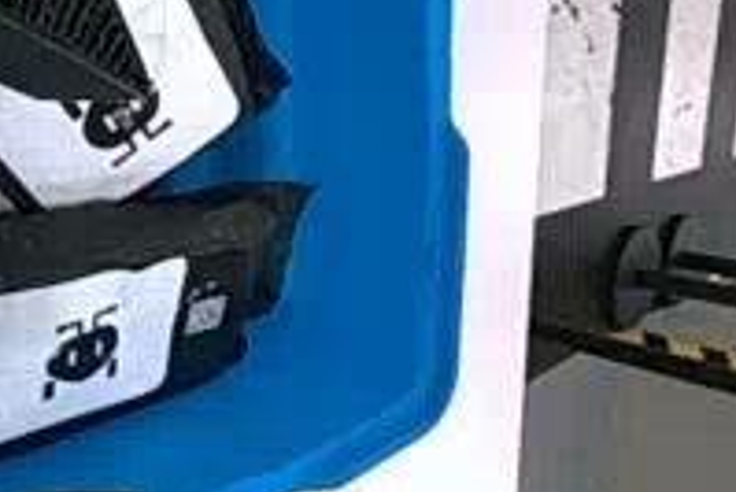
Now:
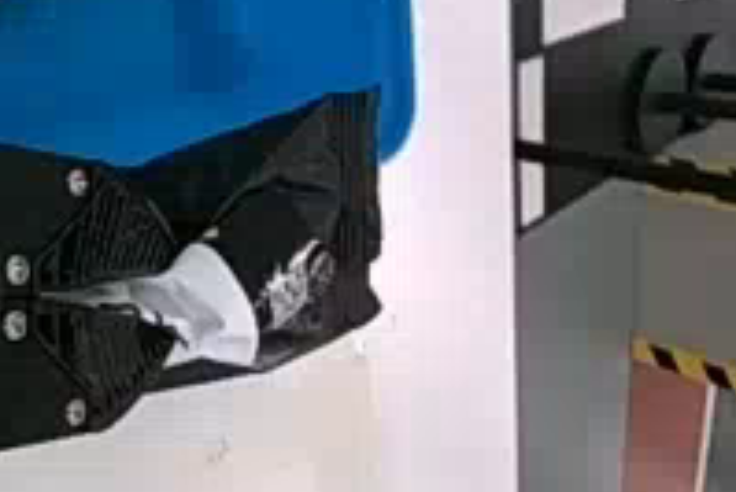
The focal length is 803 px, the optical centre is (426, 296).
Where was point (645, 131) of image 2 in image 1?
[620, 304]
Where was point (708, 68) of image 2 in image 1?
[680, 248]
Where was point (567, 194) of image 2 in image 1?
[540, 366]
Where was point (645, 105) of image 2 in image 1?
[621, 280]
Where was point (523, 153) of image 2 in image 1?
hidden
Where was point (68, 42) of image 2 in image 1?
hidden
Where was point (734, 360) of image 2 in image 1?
out of view
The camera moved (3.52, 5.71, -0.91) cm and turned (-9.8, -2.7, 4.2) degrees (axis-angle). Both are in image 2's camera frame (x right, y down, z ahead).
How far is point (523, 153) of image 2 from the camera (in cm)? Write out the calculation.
In image 1: hidden, so can't triangulate
Estimated depth: about 181.5 cm
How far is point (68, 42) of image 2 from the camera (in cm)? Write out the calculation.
In image 1: hidden, so can't triangulate
Estimated depth: about 30.2 cm
